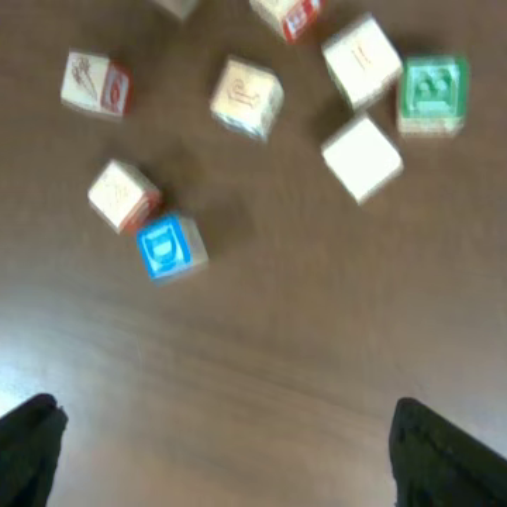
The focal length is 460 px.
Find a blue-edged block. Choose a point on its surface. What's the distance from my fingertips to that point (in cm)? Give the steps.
Where the fingertips would meet: at (221, 419), depth ~ 9.5 cm
Blue-edged block: at (168, 240), depth ~ 27.5 cm
Forward = object depth - fingertip depth = 27.5 - 9.5 = 18.0 cm
Right of the fingertips ~ -3.2 cm
Down from the fingertips ~ -4.2 cm
Straight-line distance = sqrt(forward**2 + right**2 + down**2) = sqrt(18.0**2 + (-3.2)**2 + (-4.2)**2) = 18.8 cm
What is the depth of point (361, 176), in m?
0.24
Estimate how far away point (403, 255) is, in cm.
26.5
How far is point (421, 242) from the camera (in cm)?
26.2
